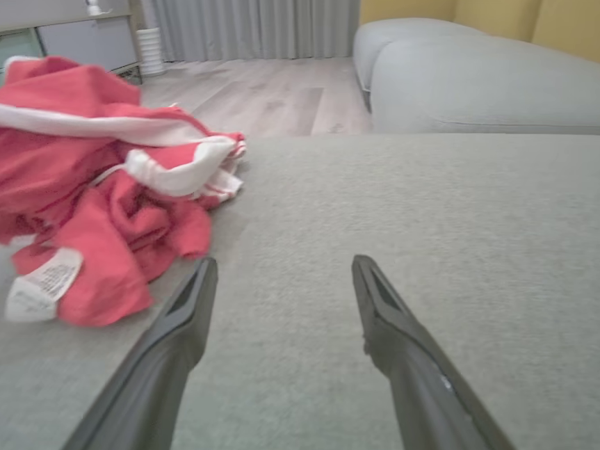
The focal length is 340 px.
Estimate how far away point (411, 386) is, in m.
0.066
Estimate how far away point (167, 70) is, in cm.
318.2
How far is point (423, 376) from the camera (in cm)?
6.5
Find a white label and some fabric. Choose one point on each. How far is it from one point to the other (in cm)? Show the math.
White label: at (40, 287), depth: about 17.9 cm
Fabric: at (19, 149), depth: about 18.8 cm
Offset across the image: about 7.9 cm
Depth offset = 18.8 - 17.9 = 0.9 cm
Straight-line distance = sqrt(offset across the image^2 + depth offset^2) = sqrt(7.9^2 + 0.9^2) = 8.0 cm
